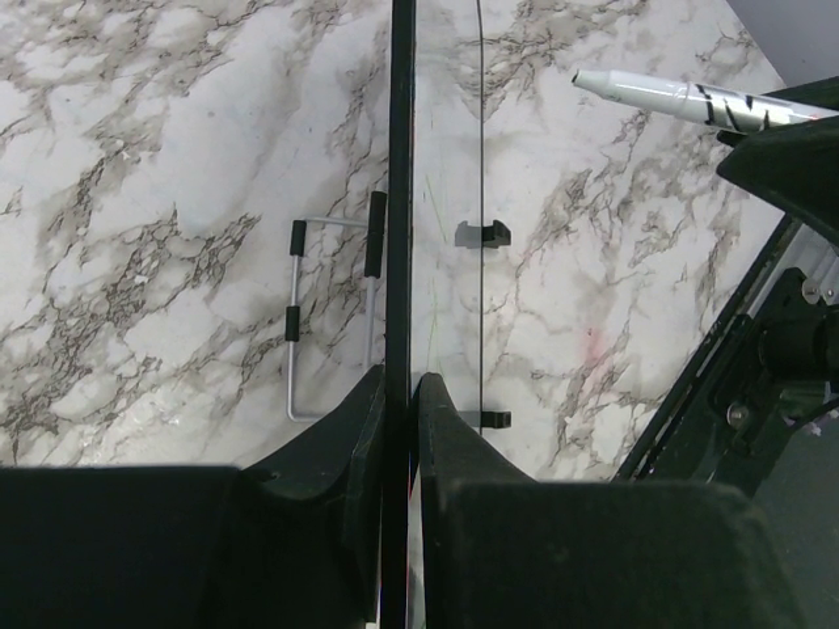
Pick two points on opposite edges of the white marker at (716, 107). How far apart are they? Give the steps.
Actual span ≈ 5.9 cm
Endpoints: (573, 81), (798, 123)
Span in pixels = sqrt((798 - 573)^2 + (123 - 81)^2) = 229 px
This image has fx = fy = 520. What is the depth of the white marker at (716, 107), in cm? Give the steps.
Depth = focal length * actual span / span in pixels = 520 * 5.9 / 229 = 13.4 cm
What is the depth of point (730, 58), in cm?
56.7
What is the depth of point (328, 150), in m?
0.40
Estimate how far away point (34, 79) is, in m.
0.34
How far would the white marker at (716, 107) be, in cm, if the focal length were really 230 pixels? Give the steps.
Depth = focal length * actual span / span in pixels = 230 * 5.9 / 229 = 5.9 cm
